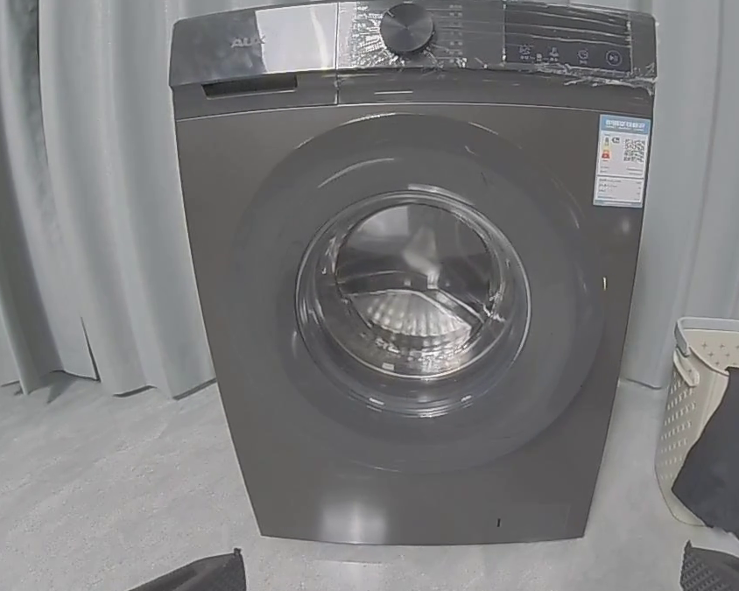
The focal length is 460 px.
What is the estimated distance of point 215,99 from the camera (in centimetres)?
53.6

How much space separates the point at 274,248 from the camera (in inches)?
22.73

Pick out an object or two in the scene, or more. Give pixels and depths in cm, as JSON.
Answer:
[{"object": "washing machine", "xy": [409, 270], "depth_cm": 58.9}]

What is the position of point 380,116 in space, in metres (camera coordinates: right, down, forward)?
(0.008, -0.199, 0.493)

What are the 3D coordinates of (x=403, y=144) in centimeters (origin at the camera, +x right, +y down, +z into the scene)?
(3.5, -17.0, 50.4)

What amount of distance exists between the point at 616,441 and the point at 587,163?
30.48 inches

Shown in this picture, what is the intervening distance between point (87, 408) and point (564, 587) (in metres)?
1.372

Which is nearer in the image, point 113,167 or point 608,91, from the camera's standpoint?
point 608,91

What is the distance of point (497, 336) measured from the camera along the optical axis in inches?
23.01

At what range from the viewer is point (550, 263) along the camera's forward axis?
508mm

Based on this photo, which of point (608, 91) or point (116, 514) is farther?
point (116, 514)

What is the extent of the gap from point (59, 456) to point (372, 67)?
120.7 cm

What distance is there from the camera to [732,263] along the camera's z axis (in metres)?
0.989

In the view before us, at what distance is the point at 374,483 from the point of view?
0.692 meters

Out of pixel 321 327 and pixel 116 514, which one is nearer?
pixel 321 327

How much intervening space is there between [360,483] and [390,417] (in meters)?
0.143

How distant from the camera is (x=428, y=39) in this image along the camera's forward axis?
461mm

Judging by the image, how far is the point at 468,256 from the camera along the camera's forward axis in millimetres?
564
